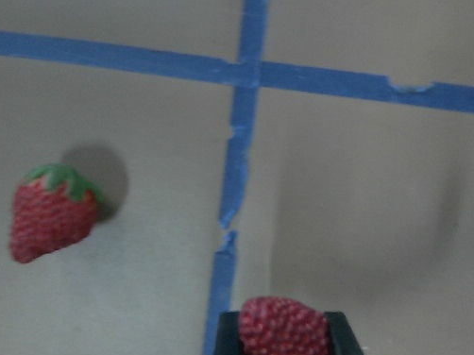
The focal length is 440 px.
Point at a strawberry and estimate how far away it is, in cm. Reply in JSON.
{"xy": [55, 206], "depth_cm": 15.7}
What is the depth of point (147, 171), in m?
0.18
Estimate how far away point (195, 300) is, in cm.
18.5
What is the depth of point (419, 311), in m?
0.18
